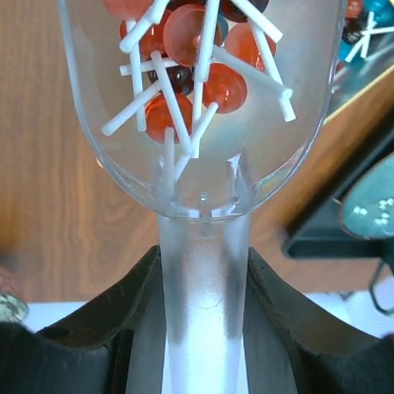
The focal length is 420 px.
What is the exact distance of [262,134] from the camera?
0.099 metres

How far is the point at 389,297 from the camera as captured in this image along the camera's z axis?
73.2cm

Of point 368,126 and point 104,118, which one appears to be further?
point 368,126

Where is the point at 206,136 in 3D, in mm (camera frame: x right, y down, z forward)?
(2, -14, 96)

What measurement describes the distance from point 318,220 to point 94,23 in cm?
45.3

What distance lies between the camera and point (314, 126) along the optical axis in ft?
0.327

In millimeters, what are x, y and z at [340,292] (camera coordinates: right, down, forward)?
(284, 188, 807)

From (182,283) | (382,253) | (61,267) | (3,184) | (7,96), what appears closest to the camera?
(182,283)

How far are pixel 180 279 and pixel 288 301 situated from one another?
0.035 meters

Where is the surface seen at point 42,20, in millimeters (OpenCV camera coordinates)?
(-90, -103, 243)

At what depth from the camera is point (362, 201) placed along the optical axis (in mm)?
456

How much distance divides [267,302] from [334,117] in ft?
0.993

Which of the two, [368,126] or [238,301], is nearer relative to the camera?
[238,301]

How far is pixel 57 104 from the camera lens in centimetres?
29.3

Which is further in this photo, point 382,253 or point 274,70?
point 382,253

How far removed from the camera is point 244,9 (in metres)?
0.084

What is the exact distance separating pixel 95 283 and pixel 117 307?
46.0cm

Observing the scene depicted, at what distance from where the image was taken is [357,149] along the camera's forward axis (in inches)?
15.69

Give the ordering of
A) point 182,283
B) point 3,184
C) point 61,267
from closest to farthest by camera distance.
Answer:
point 182,283 < point 3,184 < point 61,267

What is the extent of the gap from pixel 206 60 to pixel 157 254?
0.063 metres

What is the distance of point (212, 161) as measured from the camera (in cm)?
10.0

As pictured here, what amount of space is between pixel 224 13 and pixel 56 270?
0.447 metres

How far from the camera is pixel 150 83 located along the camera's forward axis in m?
0.090
